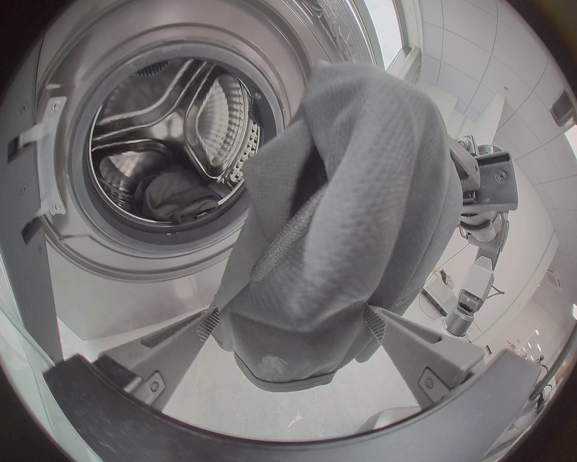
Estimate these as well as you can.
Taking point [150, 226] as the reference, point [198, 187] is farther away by 0.074m.
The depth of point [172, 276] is 0.271m.
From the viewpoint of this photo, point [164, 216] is 0.242m away.
